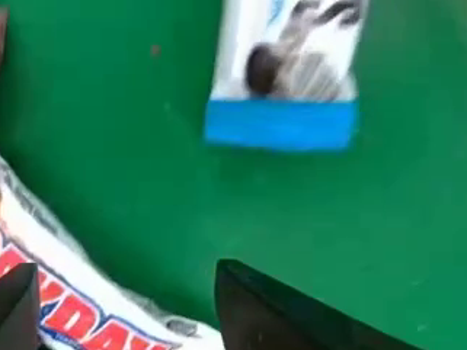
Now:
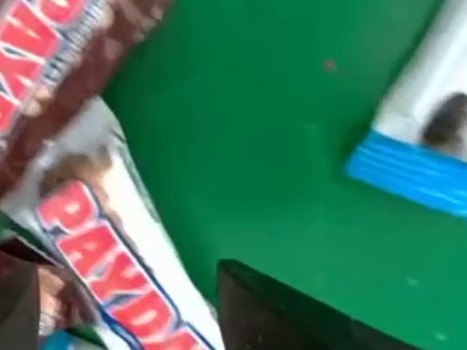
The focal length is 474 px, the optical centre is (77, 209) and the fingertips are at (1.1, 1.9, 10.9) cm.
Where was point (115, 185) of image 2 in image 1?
[8, 211]
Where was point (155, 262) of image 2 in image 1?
[63, 269]
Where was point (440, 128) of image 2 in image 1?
[260, 79]
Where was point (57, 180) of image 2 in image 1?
out of view
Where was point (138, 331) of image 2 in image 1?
[75, 334]
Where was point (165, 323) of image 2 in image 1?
[93, 321]
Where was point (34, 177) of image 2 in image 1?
out of view
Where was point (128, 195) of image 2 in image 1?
[22, 216]
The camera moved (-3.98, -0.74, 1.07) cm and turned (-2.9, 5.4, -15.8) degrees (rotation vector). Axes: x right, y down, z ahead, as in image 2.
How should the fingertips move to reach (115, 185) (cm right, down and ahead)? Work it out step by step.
Match in image 1: (8, 211)
Lens distortion: small
Corrected for the turn = (8, 211) rotated by (2.9, -5.4, 15.8) degrees = (-33, 162)
Shift in x = -33 - 115 = -148 px
Pixels from centre = -33 - 77 = -110 px
Depth = (focal length * move right - pixels from centre * move ahead) / shift = (474 * (-3.98) - (-110) * 1.07) / (-148) = (-1886.52 - (-117.7)) / (-148) = -1768.82 / (-148) = 12.0 cm
Right of the camera = (x - centre x) * depth / focal length = (115 - 77) * 12.0 / 474 = 1.0 cm
Down from the camera = (y - centre y) * depth / focal length = (185 - 209) * 12.0 / 474 = -0.6 cm
From the fingertips = (right, down, depth) - fingertips = (1.0, -0.6, 12.0) - (1.1, 1.9, 10.9) = (-0.1, -2.5, 1.1) cm
If I closed now, would that point be between the fingertips? no
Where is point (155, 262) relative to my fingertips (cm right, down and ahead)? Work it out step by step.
Match in image 1: (63, 269)
Lens distortion: small
Corrected for the turn = (63, 269) rotated by (2.9, -5.4, 15.8) degrees = (6, 233)
Shift in x = 6 - 155 = -149 px
Pixels from centre = 6 - 77 = -71 px
Depth = (focal length * move right - pixels from centre * move ahead) / shift = (474 * (-3.98) - (-71) * 1.07) / (-149) = (-1886.52 - (-75.97)) / (-149) = -1810.55 / (-149) = 12.2 cm
Right of the camera = (x - centre x) * depth / focal length = (155 - 77) * 12.2 / 474 = 2.0 cm
Down from the camera = (y - centre y) * depth / focal length = (262 - 209) * 12.2 / 474 = 1.4 cm
From the fingertips = (right, down, depth) - fingertips = (2.0, 1.4, 12.2) - (1.1, 1.9, 10.9) = (0.9, -0.5, 1.3) cm
If I closed now, would that point be between the fingertips? maybe
